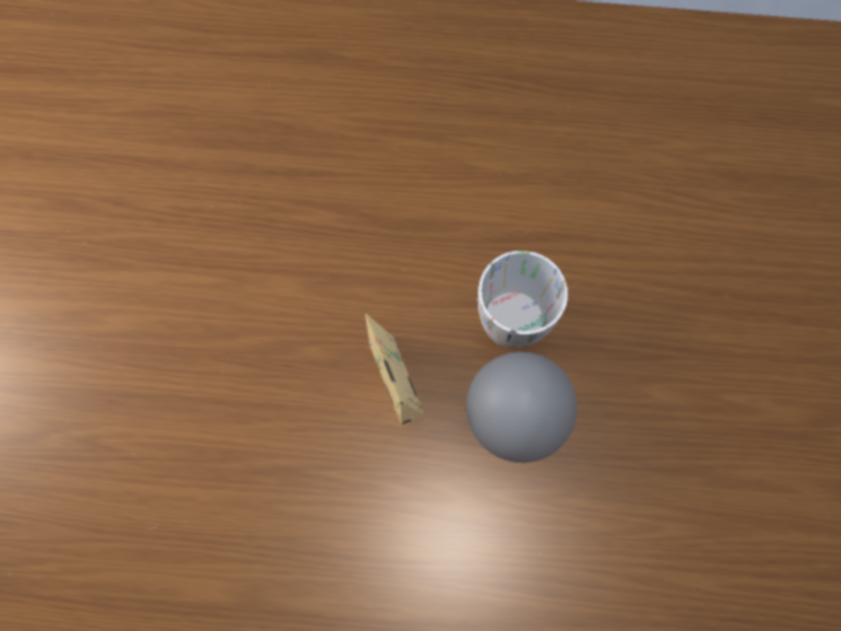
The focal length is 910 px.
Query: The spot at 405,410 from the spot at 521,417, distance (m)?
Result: Approx. 0.073 m
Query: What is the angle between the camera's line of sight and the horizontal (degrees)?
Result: Approx. 71°
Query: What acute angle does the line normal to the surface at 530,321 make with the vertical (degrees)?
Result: Approx. 0°
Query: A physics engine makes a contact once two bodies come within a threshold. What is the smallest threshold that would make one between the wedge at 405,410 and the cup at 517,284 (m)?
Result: Approx. 0.057 m
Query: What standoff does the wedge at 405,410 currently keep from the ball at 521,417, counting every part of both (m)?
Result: Approx. 0.031 m
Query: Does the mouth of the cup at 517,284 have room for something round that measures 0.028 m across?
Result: Yes
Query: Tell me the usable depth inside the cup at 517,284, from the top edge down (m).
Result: Approx. 0.052 m
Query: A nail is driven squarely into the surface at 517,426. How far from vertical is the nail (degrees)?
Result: Approx. 35°
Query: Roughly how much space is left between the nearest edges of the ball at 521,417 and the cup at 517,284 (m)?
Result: Approx. 0.007 m
